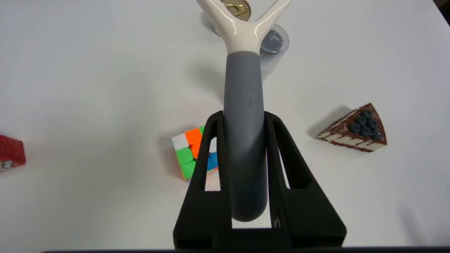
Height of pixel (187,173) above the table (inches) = 2.2
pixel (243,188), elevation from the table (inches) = 8.7
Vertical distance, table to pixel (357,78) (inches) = 0.0
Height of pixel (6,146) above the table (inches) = 1.3
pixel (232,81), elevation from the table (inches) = 9.0
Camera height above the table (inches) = 13.2
